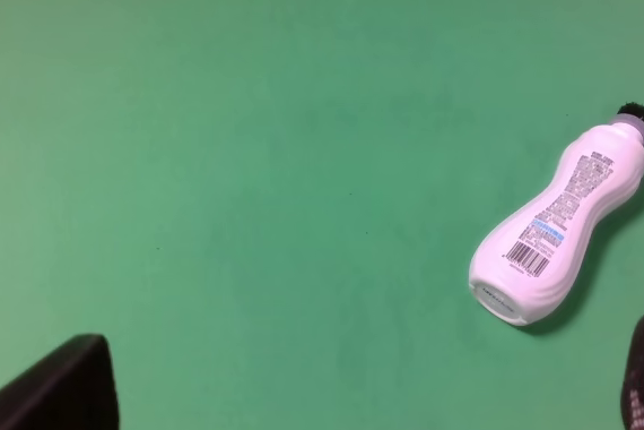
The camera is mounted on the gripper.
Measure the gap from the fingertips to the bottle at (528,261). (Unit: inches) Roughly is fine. 9 in.
